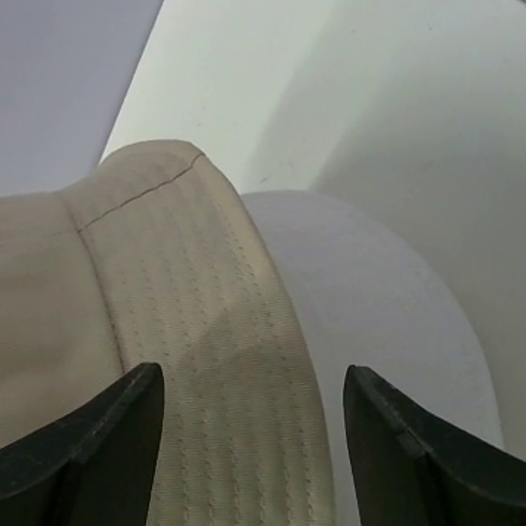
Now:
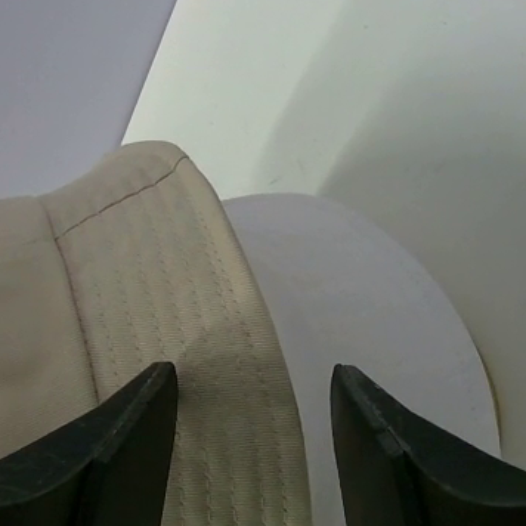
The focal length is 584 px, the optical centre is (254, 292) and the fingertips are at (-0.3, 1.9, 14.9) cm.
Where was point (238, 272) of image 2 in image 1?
[258, 258]
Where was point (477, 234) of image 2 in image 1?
[469, 230]
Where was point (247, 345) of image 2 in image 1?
[268, 324]
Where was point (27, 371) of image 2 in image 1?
[58, 355]
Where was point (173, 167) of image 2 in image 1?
[190, 164]
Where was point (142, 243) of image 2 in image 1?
[164, 234]
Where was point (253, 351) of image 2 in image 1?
[273, 330]
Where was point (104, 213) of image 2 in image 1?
[125, 207]
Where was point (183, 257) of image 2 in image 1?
[205, 246]
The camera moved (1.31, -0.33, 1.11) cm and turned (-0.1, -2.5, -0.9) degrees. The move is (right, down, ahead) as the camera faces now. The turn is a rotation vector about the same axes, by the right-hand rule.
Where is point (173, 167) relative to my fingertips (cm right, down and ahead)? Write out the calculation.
Match in image 1: (190, 164)
Lens distortion: small
Without the rotation = (190, 164) rotated by (0.1, 2.5, 0.9) degrees = (218, 163)
Shift in x = 218 - 173 = 45 px
Pixels from centre = 218 - 254 = -36 px
Depth = (focal length × move right - pixels from centre × move ahead) / shift = (584 × 1.31 - (-36) × 1.11) / 45 = (765.04 - (-39.96)) / 45 = 805 / 45 = 17.9 cm
Right of the camera = (x - centre x) × depth / focal length = (173 - 254) × 17.9 / 584 = -2.5 cm
Down from the camera = (y - centre y) × depth / focal length = (167 - 292) × 17.9 / 584 = -3.8 cm
From the fingertips = (right, down, depth) - fingertips = (-2.5, -3.8, 17.9) - (-0.3, 1.9, 14.9) = (-2.2, -5.7, 3.0) cm
If I closed now, would that point be between the fingertips? no
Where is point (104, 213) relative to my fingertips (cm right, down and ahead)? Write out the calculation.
Match in image 1: (125, 207)
Lens distortion: small
Without the rotation = (125, 207) rotated by (0.1, 2.5, 0.9) degrees = (153, 205)
Shift in x = 153 - 104 = 49 px
Pixels from centre = 153 - 254 = -101 px
Depth = (focal length × move right - pixels from centre × move ahead) / shift = (584 × 1.31 - (-101) × 1.11) / 49 = (765.04 - (-112.11)) / 49 = 877.15 / 49 = 17.9 cm
Right of the camera = (x - centre x) × depth / focal length = (104 - 254) × 17.9 / 584 = -4.6 cm
Down from the camera = (y - centre y) × depth / focal length = (213 - 292) × 17.9 / 584 = -2.4 cm
From the fingertips = (right, down, depth) - fingertips = (-4.6, -2.4, 17.9) - (-0.3, 1.9, 14.9) = (-4.3, -4.3, 3.0) cm
If I closed now, would that point be between the fingertips? no
